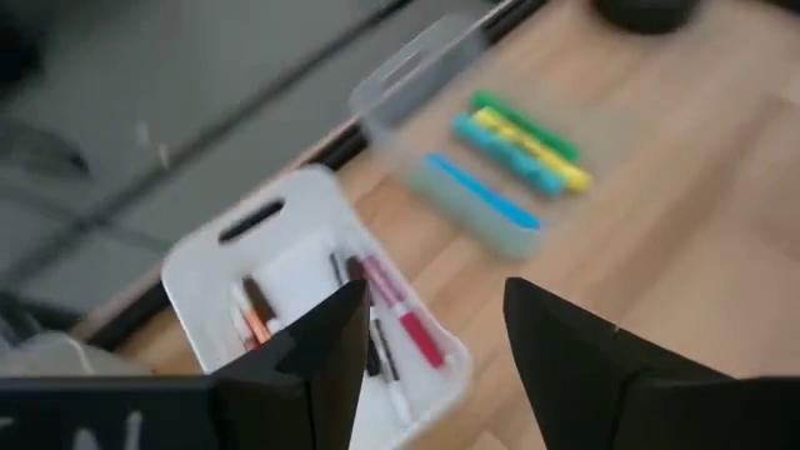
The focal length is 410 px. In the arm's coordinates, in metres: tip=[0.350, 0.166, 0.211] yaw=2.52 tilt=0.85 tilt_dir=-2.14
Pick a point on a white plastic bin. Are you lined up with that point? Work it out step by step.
White plastic bin: at (200, 270)
Spot straight below the gripper: (435, 395)
Error right in the image ≈ -0.175 m
Error up in the image ≈ 0.083 m
Image right, in the arm's axes = (cos(yaw), sin(yaw)) = (cos(2.52), sin(2.52)) = (-0.813, 0.582)
Image up, in the arm's axes = (-sin(yaw), cos(yaw)) = (-0.582, -0.813)
Move = error right * image right + error up * image up = -0.175 * (-0.813, 0.582) + 0.083 * (-0.582, -0.813) = (0.094, -0.169) m
Goal = tip + move = (0.350, 0.166) + (0.094, -0.169) = (0.444, -0.003) m
Distance to move = sqrt(0.094^2 + (-0.169)^2) = 0.193 m
Lined up (within 0.02 m)? 0.193 >= 0.02, so no
